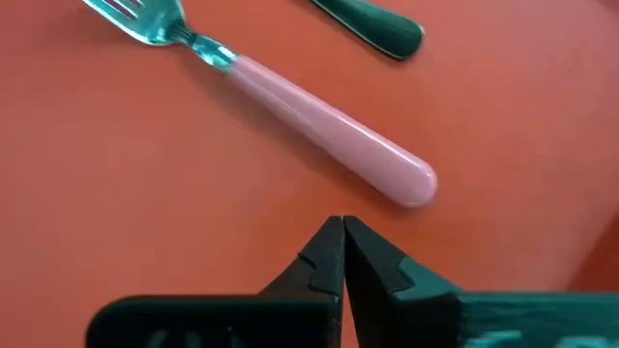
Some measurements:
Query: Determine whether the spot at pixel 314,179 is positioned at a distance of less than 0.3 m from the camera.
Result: yes
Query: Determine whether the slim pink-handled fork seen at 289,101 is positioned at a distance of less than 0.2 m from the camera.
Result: yes
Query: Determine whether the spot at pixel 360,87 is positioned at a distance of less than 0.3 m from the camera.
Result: yes
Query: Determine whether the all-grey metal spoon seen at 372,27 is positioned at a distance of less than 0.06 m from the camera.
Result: no
